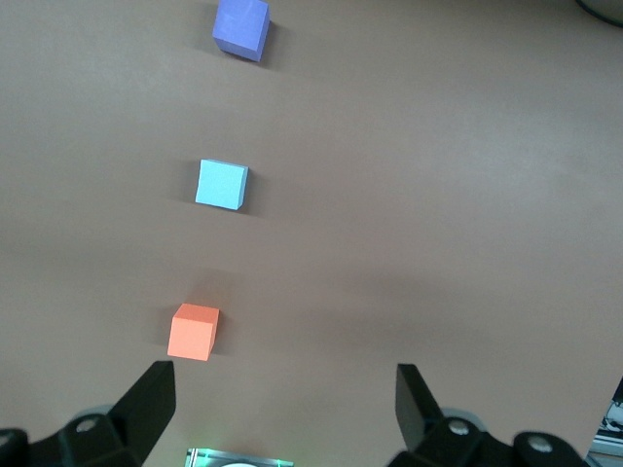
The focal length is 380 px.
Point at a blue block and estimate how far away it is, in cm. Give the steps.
Location: (222, 183)
Endpoints: (217, 206), (225, 162)
Apparent span = √((225 - 217)² + (206 - 162)²) = 45 px
Real span ≈ 6.1 cm
Depth = focal length · real span / apparent span = 380 · 6.1 / 45 = 51.5 cm
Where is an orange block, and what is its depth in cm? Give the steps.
Location: (194, 332)
Endpoints: (188, 358), (197, 306)
Apparent span = √((197 - 188)² + (358 - 306)²) = 53 px
Real span ≈ 8.0 cm
Depth = focal length · real span / apparent span = 380 · 8.0 / 53 = 57.4 cm
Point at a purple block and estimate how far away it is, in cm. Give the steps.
Location: (242, 27)
Endpoints: (214, 21), (266, 33)
Apparent span = √((266 - 214)² + (33 - 21)²) = 53 px
Real span ≈ 6.8 cm
Depth = focal length · real span / apparent span = 380 · 6.8 / 53 = 48.8 cm
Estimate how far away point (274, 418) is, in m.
0.670
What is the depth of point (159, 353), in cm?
62.6
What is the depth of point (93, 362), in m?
0.620
